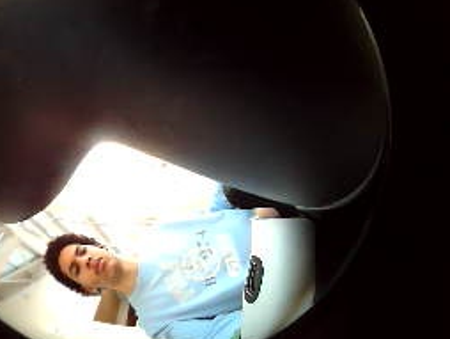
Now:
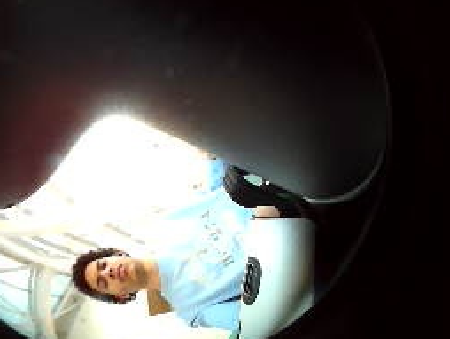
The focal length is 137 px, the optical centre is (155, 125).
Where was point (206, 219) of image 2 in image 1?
[200, 236]
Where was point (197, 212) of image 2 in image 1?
[192, 229]
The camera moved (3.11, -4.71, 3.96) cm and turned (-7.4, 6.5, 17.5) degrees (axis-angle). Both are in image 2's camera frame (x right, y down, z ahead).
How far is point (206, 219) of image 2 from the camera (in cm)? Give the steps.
Match in image 1: (200, 236)
Lens distortion: too large to triangulate
Estimated depth ≈ 38.9 cm
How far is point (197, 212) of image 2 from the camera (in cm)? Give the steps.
Match in image 1: (192, 229)
Lens distortion: too large to triangulate
Estimated depth ≈ 42.2 cm
